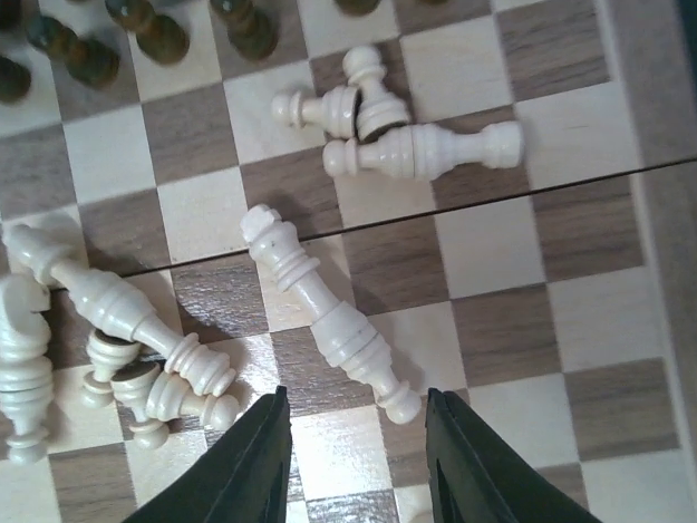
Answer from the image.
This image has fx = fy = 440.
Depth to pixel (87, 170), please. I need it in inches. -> 6.0 inches
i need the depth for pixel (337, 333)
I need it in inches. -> 5.1 inches
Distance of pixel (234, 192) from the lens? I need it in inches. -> 5.8 inches
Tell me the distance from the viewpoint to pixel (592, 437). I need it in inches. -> 5.5 inches
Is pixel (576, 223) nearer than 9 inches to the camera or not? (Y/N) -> Y
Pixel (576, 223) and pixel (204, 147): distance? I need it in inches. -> 4.9 inches
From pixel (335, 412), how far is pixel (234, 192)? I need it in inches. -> 3.2 inches
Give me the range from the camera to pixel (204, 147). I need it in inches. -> 5.9 inches
